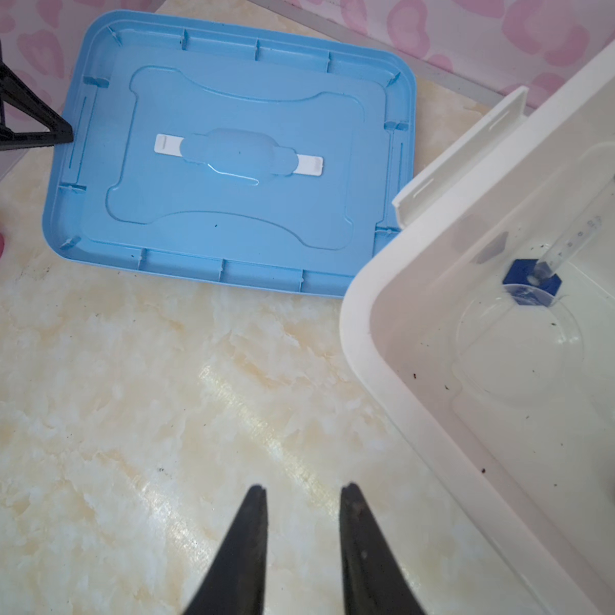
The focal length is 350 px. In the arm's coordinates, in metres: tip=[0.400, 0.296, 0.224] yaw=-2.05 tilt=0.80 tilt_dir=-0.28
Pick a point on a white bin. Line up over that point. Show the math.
White bin: pixel (365, 329)
Going straight down, the gripper lands at: (347, 453)
Offset right in the image ≈ 0.021 m
Offset up in the image ≈ 0.055 m
Image right, in the arm's axes = (cos(yaw), sin(yaw)) = (cos(-2.05), sin(-2.05)) = (-0.461, -0.887)
Image up, in the arm's axes = (-sin(yaw), cos(yaw)) = (0.887, -0.461)
Move = offset right * image right + offset up * image up = 0.021 * (-0.461, -0.887) + 0.055 * (0.887, -0.461) = (0.039, -0.044) m
Goal = tip + move = (0.400, 0.296) + (0.039, -0.044) = (0.439, 0.252) m
Length of the move = sqrt(0.039^2 + (-0.044)^2) = 0.059 m
Lined up already (within 0.02 m)? 0.059 >= 0.02, so no
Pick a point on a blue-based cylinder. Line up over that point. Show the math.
Blue-based cylinder: pixel (532, 277)
Going straight down, the gripper lands at: (347, 453)
Offset right in the image ≈ 0.163 m
Offset up in the image ≈ 0.132 m
Image right, in the arm's axes = (cos(yaw), sin(yaw)) = (cos(-2.05), sin(-2.05)) = (-0.461, -0.887)
Image up, in the arm's axes = (-sin(yaw), cos(yaw)) = (0.887, -0.461)
Move = offset right * image right + offset up * image up = 0.163 * (-0.461, -0.887) + 0.132 * (0.887, -0.461) = (0.042, -0.205) m
Goal = tip + move = (0.400, 0.296) + (0.042, -0.205) = (0.442, 0.091) m
Length of the move = sqrt(0.042^2 + (-0.205)^2) = 0.209 m
Lined up already (within 0.02 m)? 0.209 >= 0.02, so no
